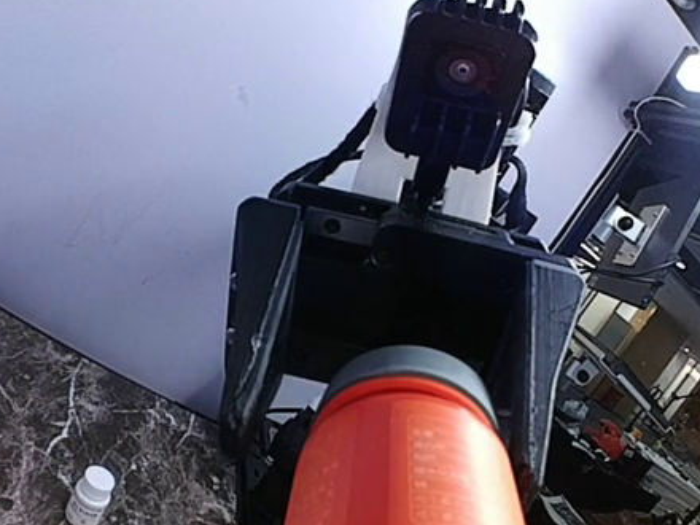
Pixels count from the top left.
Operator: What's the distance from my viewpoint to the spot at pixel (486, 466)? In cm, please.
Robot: 9.9 centimeters from the camera.
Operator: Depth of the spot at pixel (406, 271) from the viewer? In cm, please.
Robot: 18.3 centimeters, roughly.
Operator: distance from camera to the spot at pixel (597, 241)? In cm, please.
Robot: That's 81.1 centimeters.
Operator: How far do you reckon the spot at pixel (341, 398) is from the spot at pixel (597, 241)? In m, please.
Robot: The distance is about 0.793 meters.
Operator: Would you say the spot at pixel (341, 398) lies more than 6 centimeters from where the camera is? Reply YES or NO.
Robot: YES
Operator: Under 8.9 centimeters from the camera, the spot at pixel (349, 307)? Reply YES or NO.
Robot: NO
